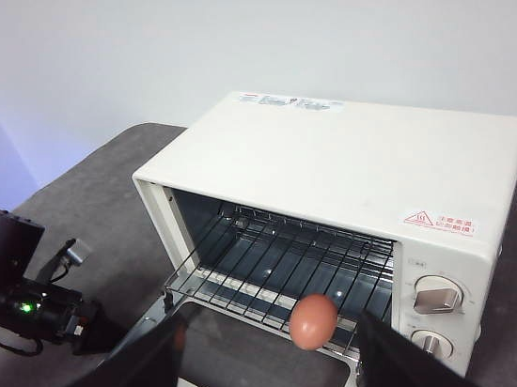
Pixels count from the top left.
Prompt: Jaw opening for the egg?
A: 0.9 in
B: 1.8 in
C: 1.3 in
D: 0.6 in
Response: B

Prompt: the depth at the oven?
A: 23.5 in
B: 38.6 in
C: 63.5 in
D: 14.3 in
Response: D

Prompt: Depth estimate for the egg, please.
A: 10.6 in
B: 16.3 in
Response: B

